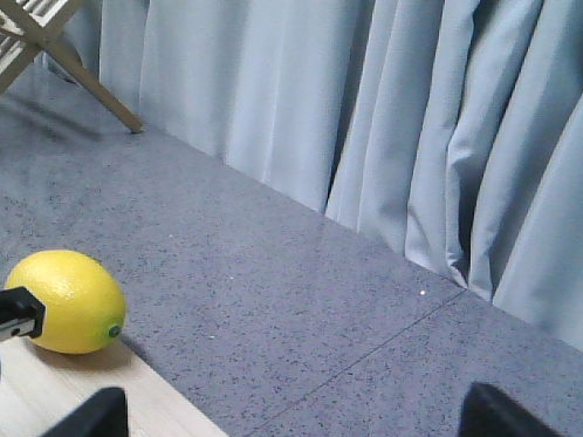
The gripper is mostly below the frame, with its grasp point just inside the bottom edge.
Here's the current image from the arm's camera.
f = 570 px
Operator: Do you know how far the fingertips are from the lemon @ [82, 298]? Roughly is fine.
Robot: About 28 cm straight-line.
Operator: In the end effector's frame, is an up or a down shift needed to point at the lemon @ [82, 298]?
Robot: Move down.
